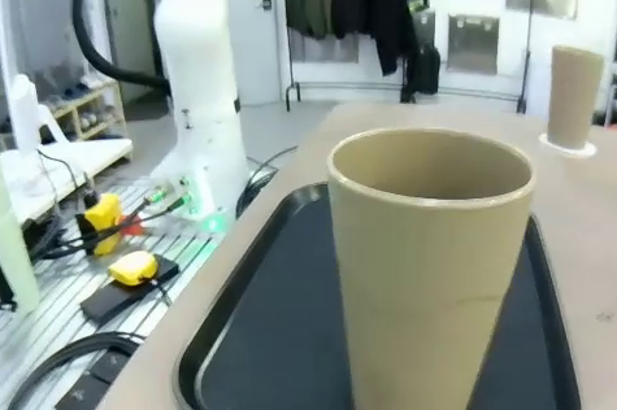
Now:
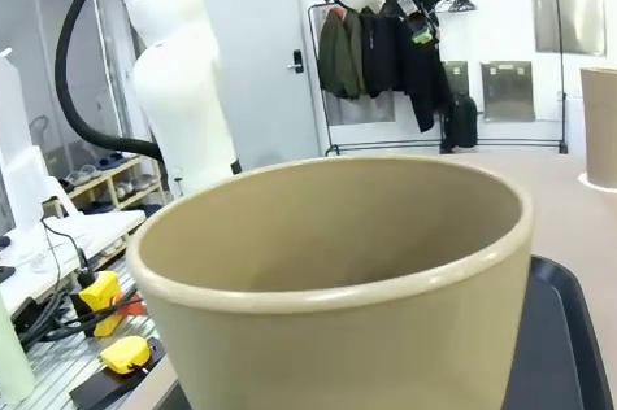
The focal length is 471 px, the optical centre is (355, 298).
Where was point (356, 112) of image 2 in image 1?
[319, 51]
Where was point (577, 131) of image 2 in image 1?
[537, 89]
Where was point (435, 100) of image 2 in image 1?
[401, 46]
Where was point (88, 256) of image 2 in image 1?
[81, 180]
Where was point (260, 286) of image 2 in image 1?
[378, 191]
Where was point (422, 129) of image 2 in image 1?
[385, 73]
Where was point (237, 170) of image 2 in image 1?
[237, 107]
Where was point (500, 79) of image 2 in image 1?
[466, 32]
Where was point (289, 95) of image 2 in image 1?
[256, 32]
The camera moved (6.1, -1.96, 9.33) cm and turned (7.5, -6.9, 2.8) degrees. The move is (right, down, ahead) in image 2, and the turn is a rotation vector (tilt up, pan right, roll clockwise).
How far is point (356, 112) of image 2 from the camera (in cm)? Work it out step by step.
In image 1: (319, 51)
Lens distortion: too large to triangulate
Depth by eye ≈ 379.5 cm
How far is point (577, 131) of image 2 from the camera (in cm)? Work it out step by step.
In image 1: (537, 89)
Lens distortion: too large to triangulate
Depth by eye ≈ 334.0 cm
